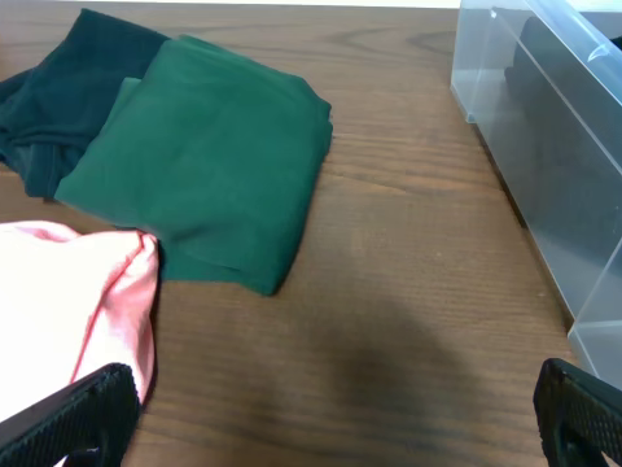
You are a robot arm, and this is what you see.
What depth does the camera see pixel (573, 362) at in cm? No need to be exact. 22
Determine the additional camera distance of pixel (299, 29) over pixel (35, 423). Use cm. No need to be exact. 43
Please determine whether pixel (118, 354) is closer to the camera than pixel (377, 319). yep
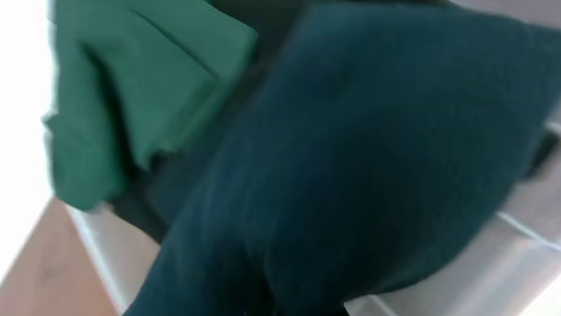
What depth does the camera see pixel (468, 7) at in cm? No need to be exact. 28
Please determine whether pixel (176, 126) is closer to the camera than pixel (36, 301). yep
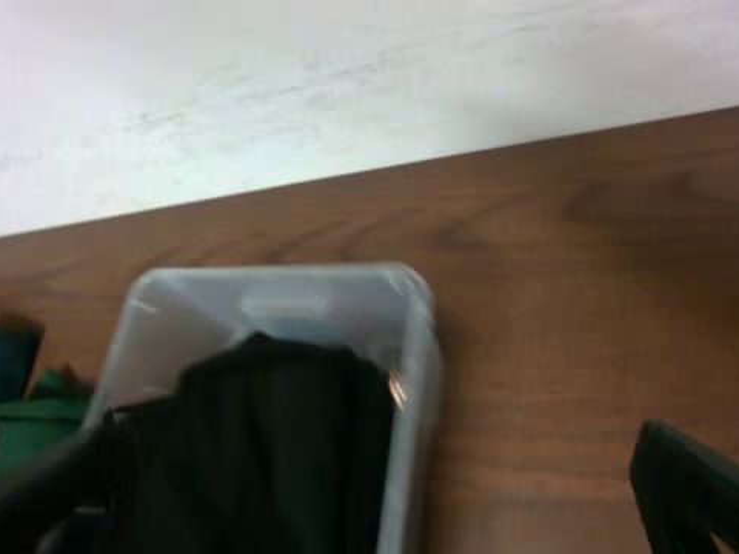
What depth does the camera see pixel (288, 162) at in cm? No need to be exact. 59
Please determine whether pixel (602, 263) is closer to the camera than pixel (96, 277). yep
